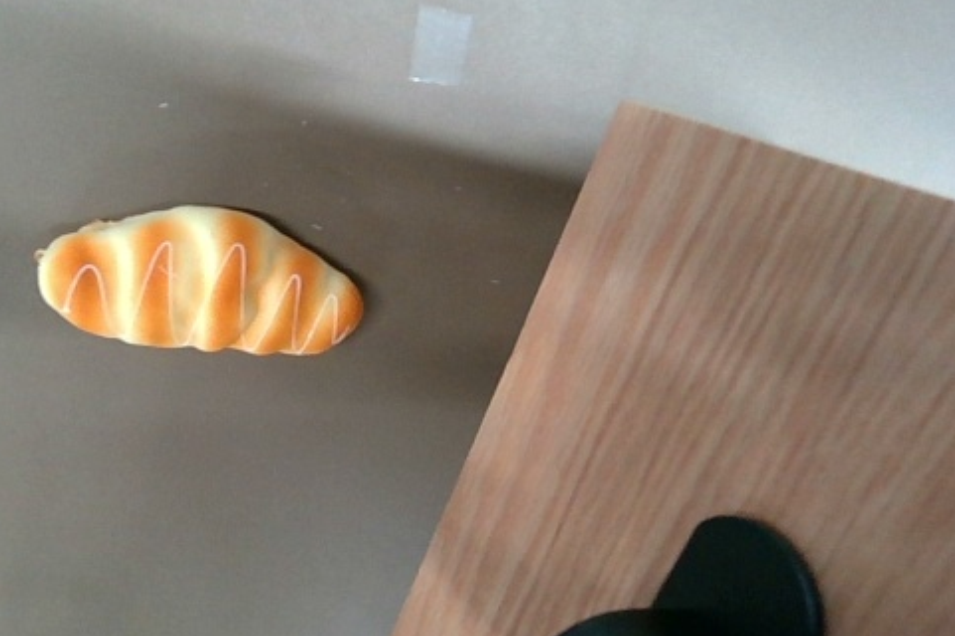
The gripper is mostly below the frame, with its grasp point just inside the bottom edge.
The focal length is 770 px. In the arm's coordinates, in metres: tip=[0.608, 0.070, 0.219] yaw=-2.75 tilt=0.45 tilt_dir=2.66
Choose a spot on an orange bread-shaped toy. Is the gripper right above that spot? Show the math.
Orange bread-shaped toy: pixel (201, 281)
Going straight down, the gripper lands at: (235, 295)
Gap right in the picture ≈ -0.013 m
Gap up in the picture ≈ 0.008 m
Picture right, in the arm's axes = (cos(yaw), sin(yaw)) = (cos(-2.75), sin(-2.75)) = (-0.924, -0.382)
Picture up, in the arm's axes = (-sin(yaw), cos(yaw)) = (0.382, -0.924)
Move = gap right × picture right + gap up × picture up = -0.013 × (-0.924, -0.382) + 0.008 × (0.382, -0.924) = (0.015, -0.002) m
Target = tip + move = (0.608, 0.070) + (0.015, -0.002) = (0.623, 0.068) m
Distance to move = √(0.015² + (-0.002)²) = 0.015 m
Lined up (within 0.02 m)? 0.015 < 0.02, so yes
